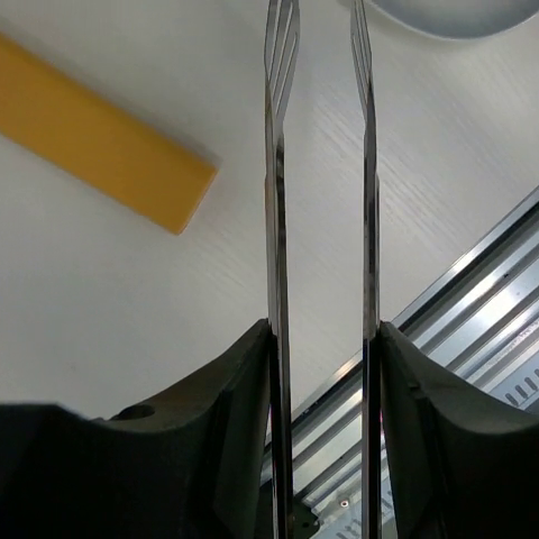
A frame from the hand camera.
fingertips to the white oval plate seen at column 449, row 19: 228 mm
required lateral move for the long orange block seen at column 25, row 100: Left
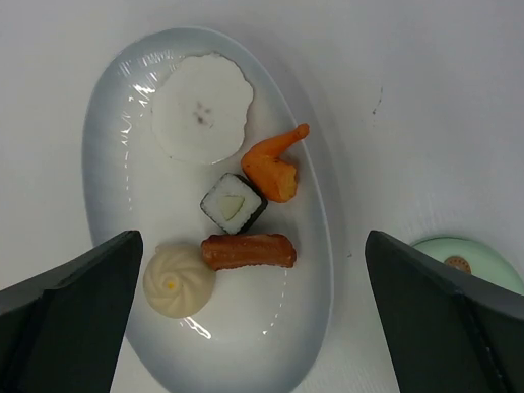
fingertips to the white oval plate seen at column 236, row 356: 222 mm
required lateral move for the brown sausage: Left
